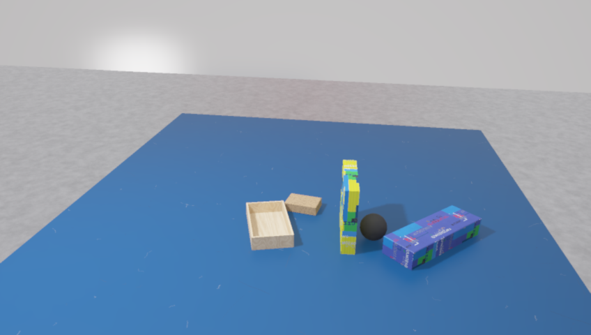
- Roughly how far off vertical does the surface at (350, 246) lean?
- roughly 0°
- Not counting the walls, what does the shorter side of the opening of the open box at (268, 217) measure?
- roughly 5.5 centimeters
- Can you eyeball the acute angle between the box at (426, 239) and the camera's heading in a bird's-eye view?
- roughly 52°
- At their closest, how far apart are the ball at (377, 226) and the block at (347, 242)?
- roughly 0.8 centimeters
